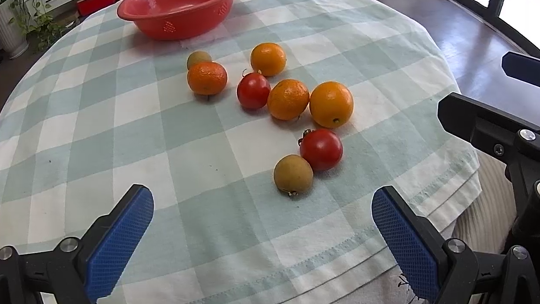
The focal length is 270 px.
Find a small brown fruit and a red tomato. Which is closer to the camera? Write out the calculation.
Small brown fruit: pixel (292, 175), depth ≈ 17.5 cm
Red tomato: pixel (254, 87), depth ≈ 23.5 cm
Compare the depths: 17.5 < 23.5
Closer: small brown fruit
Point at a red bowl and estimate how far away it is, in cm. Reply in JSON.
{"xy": [156, 5], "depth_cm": 41.1}
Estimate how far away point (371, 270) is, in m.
0.135
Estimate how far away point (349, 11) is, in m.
0.392
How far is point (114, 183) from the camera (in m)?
0.196
